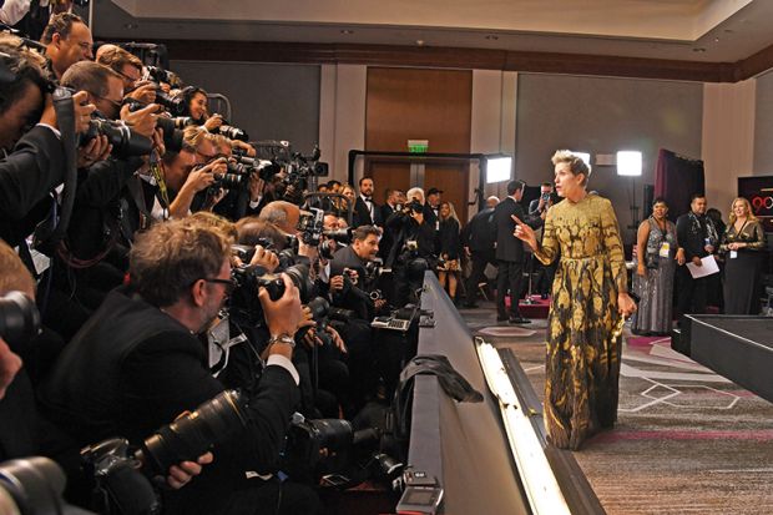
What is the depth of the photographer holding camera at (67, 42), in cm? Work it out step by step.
Endpoints: (59, 13), (59, 80)
Actual size ≈ 24.6 cm
Size in the image = 80 − 13 = 67 px
Focal length ≈ 820 px
Depth = focal length × actual size ÷ size in the image = 820 × 24.6 ÷ 67 = 301.1 cm
